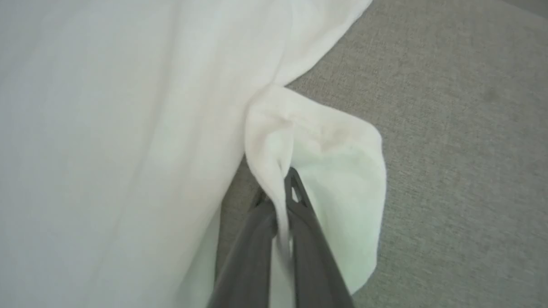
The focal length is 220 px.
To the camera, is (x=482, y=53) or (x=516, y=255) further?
(x=482, y=53)

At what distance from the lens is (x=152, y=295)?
0.337ft

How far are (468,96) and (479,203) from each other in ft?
0.200

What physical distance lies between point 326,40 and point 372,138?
0.208ft

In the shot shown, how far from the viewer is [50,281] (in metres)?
0.103

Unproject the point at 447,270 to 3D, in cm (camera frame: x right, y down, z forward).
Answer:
(8.6, 5.8, 10.9)

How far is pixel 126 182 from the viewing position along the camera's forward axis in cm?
11.3

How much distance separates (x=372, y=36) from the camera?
0.131m

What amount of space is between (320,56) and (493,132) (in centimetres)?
10.8

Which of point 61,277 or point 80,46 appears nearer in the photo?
point 61,277

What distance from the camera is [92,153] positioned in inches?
4.54

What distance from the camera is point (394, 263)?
0.108 meters

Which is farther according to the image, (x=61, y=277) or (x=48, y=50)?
(x=48, y=50)

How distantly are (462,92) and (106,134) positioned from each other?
200 millimetres

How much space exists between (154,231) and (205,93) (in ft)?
0.245

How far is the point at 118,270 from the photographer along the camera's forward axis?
0.104 meters

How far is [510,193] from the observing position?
0.118 m

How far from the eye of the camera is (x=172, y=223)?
0.109 metres

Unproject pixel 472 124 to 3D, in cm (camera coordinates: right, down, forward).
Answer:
(11.2, -1.7, 12.4)

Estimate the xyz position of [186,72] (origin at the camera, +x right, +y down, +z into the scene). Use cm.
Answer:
(-4.8, -4.5, 12.2)

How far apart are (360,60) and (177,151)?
113mm
